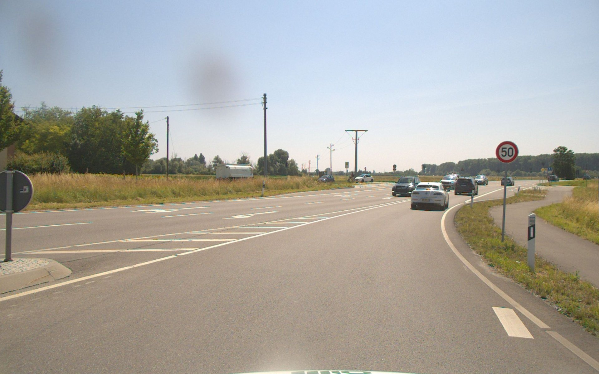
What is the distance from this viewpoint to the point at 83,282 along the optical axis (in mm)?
7002

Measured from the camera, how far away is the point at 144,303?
20.0 feet

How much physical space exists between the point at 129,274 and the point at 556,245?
41.2 feet

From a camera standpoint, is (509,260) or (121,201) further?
(121,201)

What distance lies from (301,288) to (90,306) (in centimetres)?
277

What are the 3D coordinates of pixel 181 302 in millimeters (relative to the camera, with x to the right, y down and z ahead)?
(-1500, 1376, 6141)

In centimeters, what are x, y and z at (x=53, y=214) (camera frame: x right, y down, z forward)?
(-831, 97, 1668)

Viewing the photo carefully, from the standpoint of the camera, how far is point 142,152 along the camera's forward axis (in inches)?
1288

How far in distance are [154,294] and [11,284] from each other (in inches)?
72.1

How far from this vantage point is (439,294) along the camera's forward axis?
719cm

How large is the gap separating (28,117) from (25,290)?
2170 cm

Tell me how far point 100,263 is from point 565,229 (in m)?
18.3

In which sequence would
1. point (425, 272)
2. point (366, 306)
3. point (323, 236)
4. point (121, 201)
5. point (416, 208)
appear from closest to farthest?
point (366, 306) < point (425, 272) < point (323, 236) < point (121, 201) < point (416, 208)

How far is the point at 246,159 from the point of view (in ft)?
226

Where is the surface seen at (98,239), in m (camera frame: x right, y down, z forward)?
(-4.58, 1.18, 11.21)

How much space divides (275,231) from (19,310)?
360 inches

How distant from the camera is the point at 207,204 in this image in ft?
80.9

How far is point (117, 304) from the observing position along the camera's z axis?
591 centimetres

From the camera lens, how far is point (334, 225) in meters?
16.6

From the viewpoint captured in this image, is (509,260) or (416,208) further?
(416,208)

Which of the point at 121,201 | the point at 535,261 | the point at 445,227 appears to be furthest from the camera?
the point at 121,201

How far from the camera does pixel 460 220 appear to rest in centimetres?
2047

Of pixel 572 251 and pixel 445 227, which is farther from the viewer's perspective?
pixel 445 227
